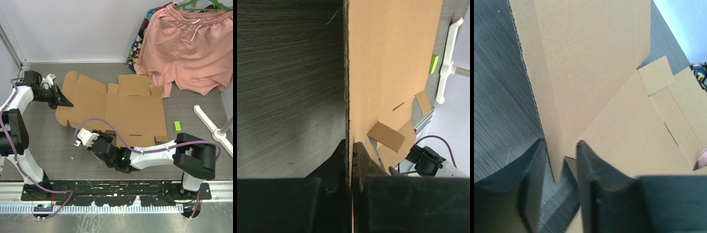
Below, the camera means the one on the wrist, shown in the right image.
Q: Depth order question: does the spot at (671,97) come after the spot at (480,52) going away from the camera?
A: Yes.
Q: Estimate, in the real 3D scene, the distance from the spot at (680,164) to the spot at (480,52). (Unit: inches) No need to be exact.
A: ~15 in.
Q: the depth at the spot at (701,120), in inches? No need to be exact.
A: ~18 in.
Q: For this image, is the camera closer to the spot at (680,164) or not, when compared with the spot at (485,101)?
A: No.
Q: Depth check: is the spot at (498,78) in front of the spot at (634,111) from the camera's point of view?
A: Yes.
